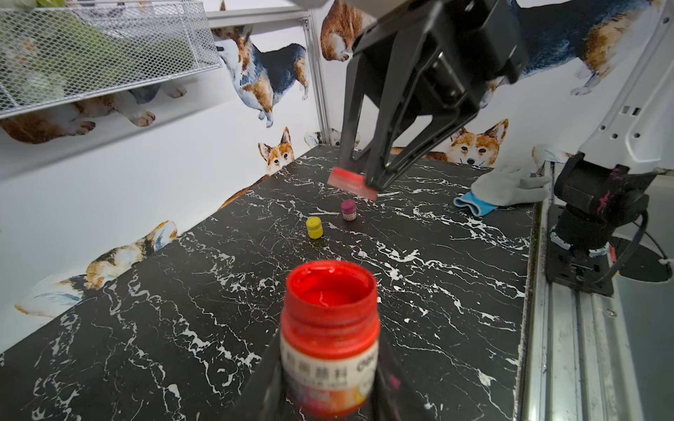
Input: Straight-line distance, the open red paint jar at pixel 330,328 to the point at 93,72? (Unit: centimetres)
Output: 53 centimetres
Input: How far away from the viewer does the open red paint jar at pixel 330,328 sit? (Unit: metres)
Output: 0.06 metres
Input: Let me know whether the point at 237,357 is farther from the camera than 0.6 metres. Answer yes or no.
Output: no
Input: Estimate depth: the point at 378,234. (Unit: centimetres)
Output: 50 centimetres
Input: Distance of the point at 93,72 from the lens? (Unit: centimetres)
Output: 37 centimetres
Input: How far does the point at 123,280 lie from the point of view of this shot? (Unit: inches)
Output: 20 inches
